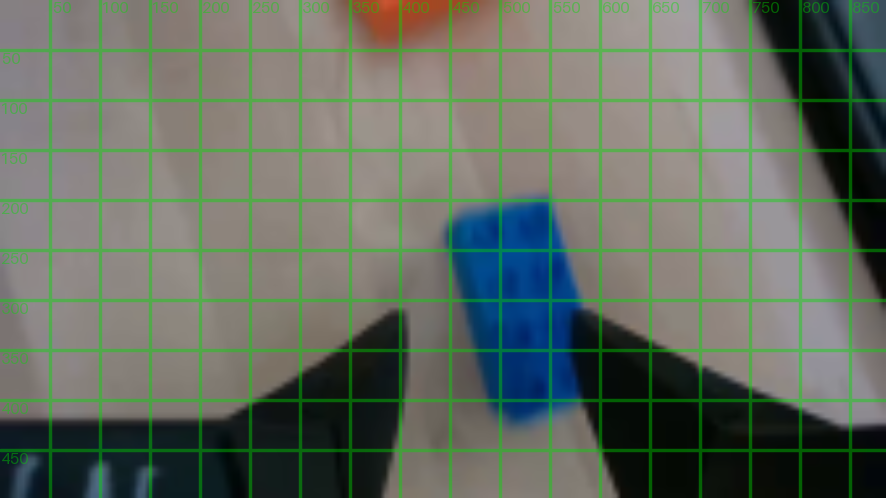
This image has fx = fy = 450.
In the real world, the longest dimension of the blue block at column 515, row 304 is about 6.3 cm.
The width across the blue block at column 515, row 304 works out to 3.4 cm.
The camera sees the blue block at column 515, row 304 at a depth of 13.1 cm.
